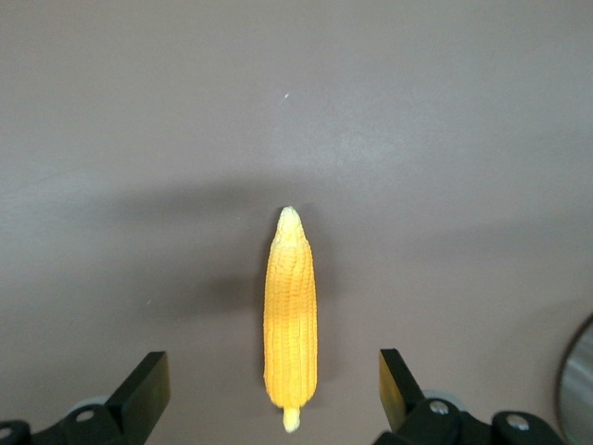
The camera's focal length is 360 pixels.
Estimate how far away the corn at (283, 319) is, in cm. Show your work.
Real span ≈ 4.6 cm
Edges: (264, 320), (316, 319)
Span in the image = √((316 − 264)² + (320 − 319)²) = 52 px
Depth = focal length × real span / span in the image = 360 × 4.6 / 52 = 31.8 cm
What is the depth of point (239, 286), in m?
0.345
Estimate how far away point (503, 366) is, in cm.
36.5
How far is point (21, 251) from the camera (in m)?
0.333
